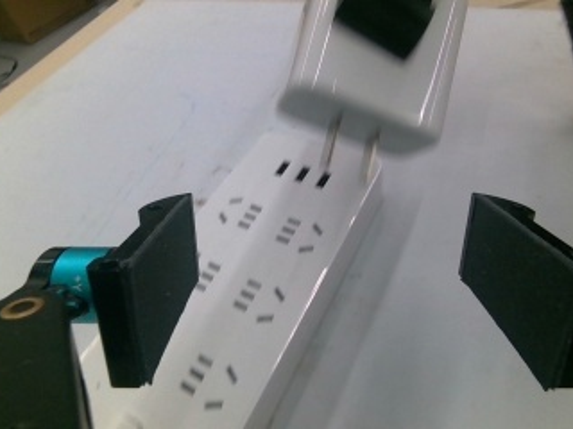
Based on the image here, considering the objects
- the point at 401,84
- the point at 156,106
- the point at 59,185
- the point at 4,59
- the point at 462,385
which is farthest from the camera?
the point at 4,59

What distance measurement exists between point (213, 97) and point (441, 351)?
28.0 centimetres

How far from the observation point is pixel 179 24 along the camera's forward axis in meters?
0.46

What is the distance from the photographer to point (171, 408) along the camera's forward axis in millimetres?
163

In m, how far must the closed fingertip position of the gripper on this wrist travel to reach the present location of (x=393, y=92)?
0.08

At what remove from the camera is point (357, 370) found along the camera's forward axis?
0.19 meters

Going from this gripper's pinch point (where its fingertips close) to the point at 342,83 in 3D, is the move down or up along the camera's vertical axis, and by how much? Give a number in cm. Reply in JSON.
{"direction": "up", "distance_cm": 6.0}

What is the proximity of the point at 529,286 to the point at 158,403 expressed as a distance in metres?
0.15

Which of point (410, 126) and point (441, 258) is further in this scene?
point (441, 258)

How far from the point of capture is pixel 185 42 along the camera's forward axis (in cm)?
43.2

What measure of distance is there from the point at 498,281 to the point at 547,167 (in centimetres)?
20.5

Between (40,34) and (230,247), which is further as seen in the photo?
(40,34)

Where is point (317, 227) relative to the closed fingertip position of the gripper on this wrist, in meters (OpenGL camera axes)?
(0.005, 0.000, -0.097)

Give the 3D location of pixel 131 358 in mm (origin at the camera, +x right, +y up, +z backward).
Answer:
(-29, -27, -73)

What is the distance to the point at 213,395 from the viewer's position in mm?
164

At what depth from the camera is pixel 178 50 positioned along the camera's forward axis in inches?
16.56

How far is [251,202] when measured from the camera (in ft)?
0.75

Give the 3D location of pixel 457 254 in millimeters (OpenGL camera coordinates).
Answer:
(98, -23, -219)

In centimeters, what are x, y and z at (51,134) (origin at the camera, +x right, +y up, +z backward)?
(-21.4, 7.3, -35.7)

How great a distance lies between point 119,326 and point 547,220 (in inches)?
9.44

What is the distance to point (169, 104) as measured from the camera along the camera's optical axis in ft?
1.18

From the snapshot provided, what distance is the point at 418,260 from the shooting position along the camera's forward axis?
22.1cm

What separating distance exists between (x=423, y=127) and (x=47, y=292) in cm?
14.1

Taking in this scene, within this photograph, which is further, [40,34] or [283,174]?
[40,34]

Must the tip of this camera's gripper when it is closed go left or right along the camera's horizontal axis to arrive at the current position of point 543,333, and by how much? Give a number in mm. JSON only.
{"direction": "right", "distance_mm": 39}

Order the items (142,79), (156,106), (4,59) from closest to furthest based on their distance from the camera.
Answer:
(156,106), (142,79), (4,59)

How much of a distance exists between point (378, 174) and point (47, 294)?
190 millimetres
